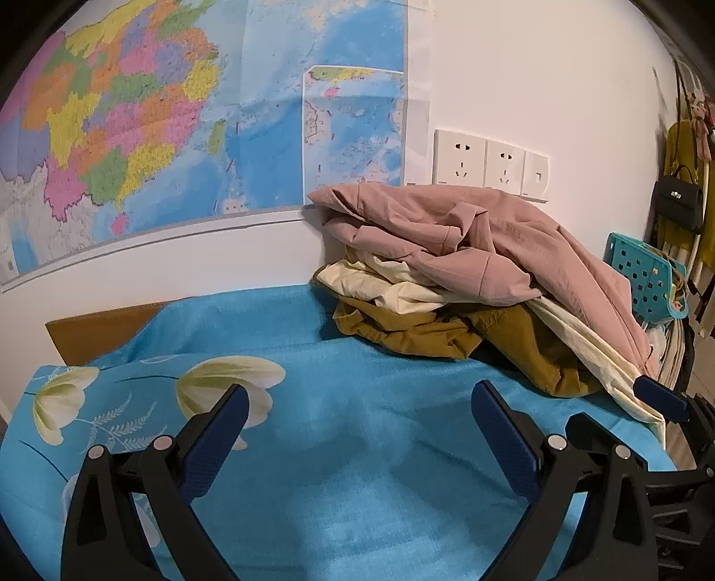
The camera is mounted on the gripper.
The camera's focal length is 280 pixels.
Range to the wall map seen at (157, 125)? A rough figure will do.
roughly 228 mm

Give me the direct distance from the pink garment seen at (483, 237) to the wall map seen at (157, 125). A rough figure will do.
roughly 431 mm

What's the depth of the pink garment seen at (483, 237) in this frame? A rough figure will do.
roughly 262 mm

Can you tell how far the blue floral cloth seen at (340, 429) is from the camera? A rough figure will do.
roughly 235 mm

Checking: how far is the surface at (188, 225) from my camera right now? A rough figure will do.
roughly 315 mm

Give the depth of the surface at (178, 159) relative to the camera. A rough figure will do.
roughly 264 mm

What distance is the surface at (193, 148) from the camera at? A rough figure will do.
roughly 263 mm

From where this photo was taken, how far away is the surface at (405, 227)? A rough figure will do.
roughly 264 mm

